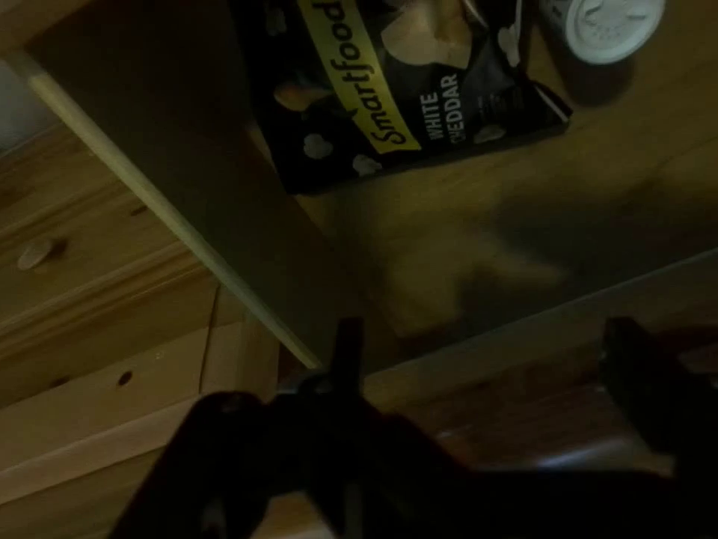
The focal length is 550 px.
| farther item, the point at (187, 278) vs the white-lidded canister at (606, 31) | the point at (187, 278) |
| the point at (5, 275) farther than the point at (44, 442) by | 9.9 inches |
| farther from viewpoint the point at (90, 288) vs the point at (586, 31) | the point at (90, 288) |
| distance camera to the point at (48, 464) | 14.9 inches |
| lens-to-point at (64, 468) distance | 14.5 inches |
